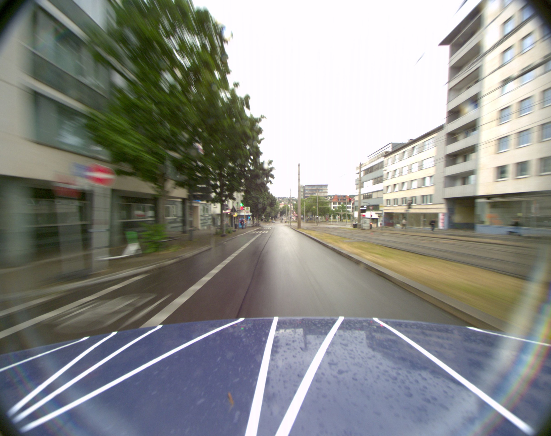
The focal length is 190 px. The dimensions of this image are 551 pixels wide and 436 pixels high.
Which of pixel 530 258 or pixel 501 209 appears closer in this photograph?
pixel 530 258

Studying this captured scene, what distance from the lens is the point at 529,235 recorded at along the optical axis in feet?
50.7

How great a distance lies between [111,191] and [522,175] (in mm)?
31517

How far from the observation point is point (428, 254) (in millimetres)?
8038

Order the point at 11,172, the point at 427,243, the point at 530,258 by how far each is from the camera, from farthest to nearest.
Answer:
1. the point at 427,243
2. the point at 11,172
3. the point at 530,258

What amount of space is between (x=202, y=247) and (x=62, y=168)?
21.2 ft

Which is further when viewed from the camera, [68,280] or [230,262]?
[230,262]

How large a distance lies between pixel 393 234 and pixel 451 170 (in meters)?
14.7

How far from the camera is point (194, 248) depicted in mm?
10907

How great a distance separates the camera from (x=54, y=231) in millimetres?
9622

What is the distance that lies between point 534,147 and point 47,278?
31.7m

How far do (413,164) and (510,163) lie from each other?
1467 centimetres

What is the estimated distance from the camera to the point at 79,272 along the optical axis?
6.17 m

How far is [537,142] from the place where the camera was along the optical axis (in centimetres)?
1621

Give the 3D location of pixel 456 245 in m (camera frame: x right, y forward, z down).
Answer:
(9.83, 10.60, 1.39)

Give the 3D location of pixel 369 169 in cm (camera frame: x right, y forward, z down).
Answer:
(2324, 4825, -1257)

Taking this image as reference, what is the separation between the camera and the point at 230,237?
662 inches

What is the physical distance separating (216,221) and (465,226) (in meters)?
35.6

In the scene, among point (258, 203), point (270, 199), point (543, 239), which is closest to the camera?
point (543, 239)

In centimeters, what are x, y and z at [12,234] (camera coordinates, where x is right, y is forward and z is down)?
(-848, 620, 47)

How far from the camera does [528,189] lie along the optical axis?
16816 mm

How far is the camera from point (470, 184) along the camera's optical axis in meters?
25.3

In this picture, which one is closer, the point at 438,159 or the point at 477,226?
the point at 477,226
